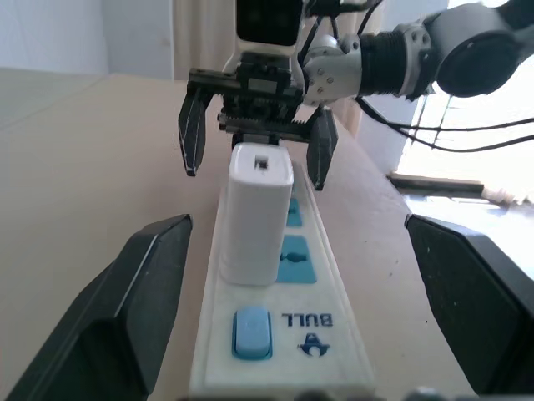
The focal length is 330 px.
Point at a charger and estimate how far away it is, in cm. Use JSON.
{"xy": [256, 213], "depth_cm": 11.6}
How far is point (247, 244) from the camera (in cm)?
12.1
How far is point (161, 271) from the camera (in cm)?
7.5
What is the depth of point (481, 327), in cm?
6.9
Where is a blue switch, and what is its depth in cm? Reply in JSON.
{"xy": [252, 332], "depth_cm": 10.5}
